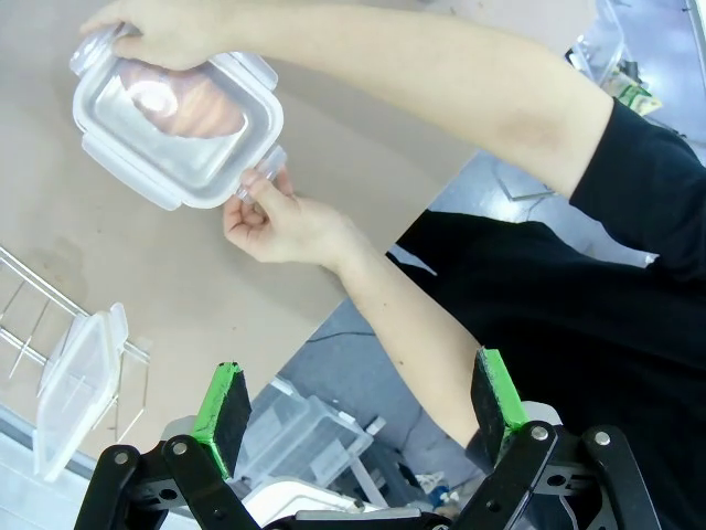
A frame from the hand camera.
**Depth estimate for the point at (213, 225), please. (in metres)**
Around 0.44 m.

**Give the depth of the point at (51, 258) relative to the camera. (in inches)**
Around 14 in.

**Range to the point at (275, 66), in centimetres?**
About 41 cm.

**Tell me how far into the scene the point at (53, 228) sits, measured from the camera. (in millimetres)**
355 mm, roughly.

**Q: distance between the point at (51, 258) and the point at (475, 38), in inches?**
My estimate is 18 in.

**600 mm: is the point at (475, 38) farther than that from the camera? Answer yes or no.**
no

